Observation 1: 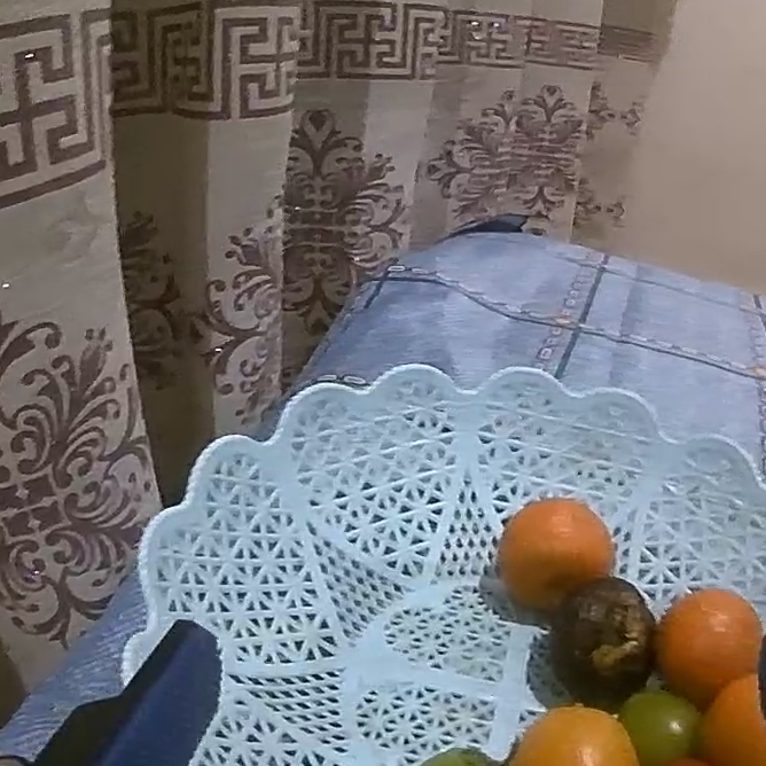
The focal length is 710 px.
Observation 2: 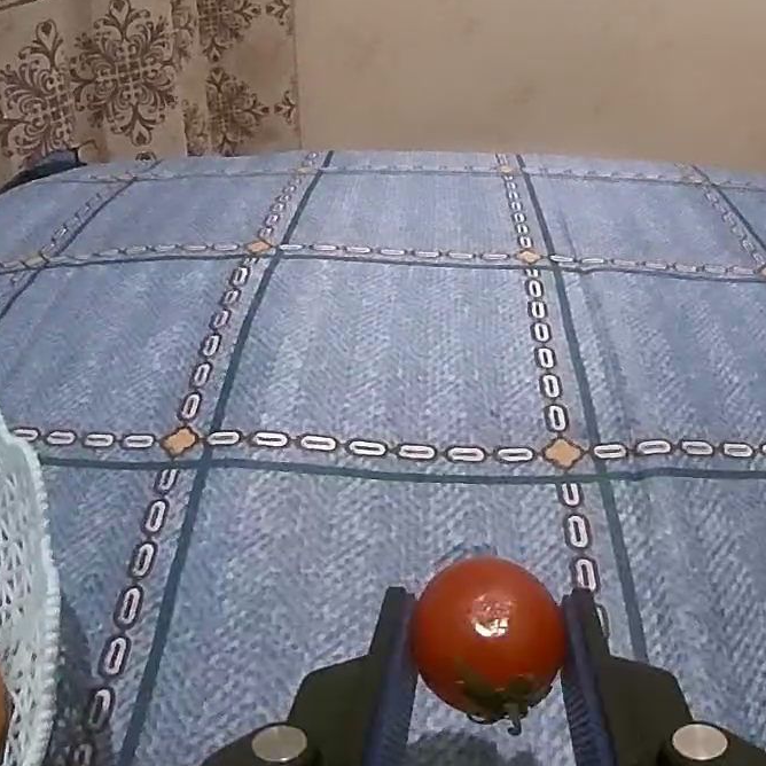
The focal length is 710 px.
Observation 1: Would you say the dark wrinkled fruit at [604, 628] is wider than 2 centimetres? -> Yes
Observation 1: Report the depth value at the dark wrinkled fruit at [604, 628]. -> 20.2 centimetres
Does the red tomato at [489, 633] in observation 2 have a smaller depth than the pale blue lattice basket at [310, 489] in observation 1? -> Yes
